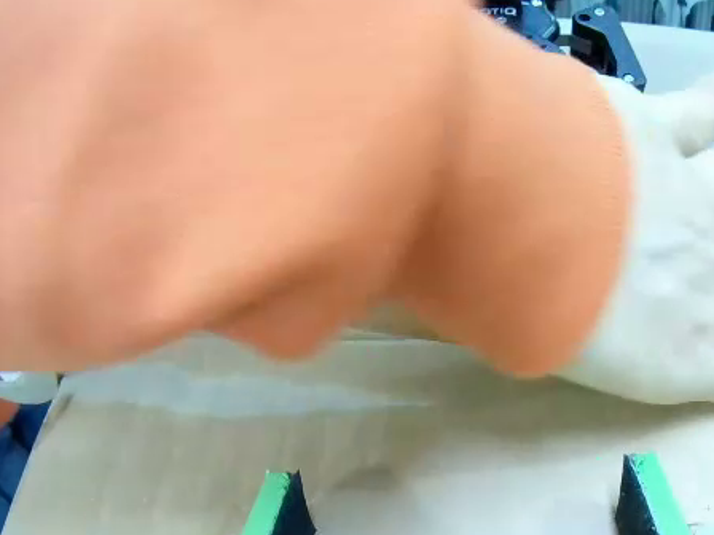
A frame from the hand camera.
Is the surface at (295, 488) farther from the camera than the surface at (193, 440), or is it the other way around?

the surface at (193, 440)

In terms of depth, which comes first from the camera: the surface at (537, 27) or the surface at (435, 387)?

the surface at (435, 387)

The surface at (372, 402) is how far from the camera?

~6.5 inches

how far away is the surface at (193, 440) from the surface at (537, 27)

~9.0 inches

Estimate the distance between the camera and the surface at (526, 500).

~5.3 inches

